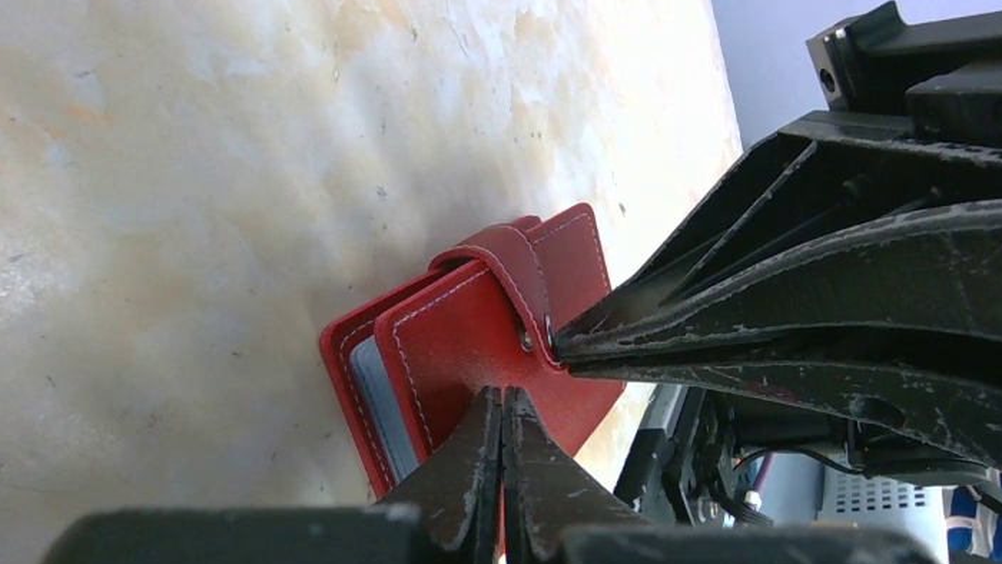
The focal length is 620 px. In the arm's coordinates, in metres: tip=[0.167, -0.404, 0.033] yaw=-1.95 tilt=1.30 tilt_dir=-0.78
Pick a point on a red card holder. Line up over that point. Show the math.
Red card holder: pixel (458, 327)
Spot straight below the gripper: (501, 401)
Offset right in the image ~ -0.013 m
Offset up in the image ~ 0.016 m
Image right, in the arm's axes = (cos(yaw), sin(yaw)) = (cos(-1.95), sin(-1.95)) = (-0.370, -0.929)
Image up, in the arm's axes = (-sin(yaw), cos(yaw)) = (0.929, -0.370)
Move = offset right * image right + offset up * image up = -0.013 * (-0.370, -0.929) + 0.016 * (0.929, -0.370) = (0.020, 0.006) m
Target = tip + move = (0.167, -0.404) + (0.020, 0.006) = (0.187, -0.398) m
Length of the move = sqrt(0.020**2 + 0.006**2) = 0.021 m
Lined up to begin with (within 0.02 m)? 0.021 >= 0.02, so no
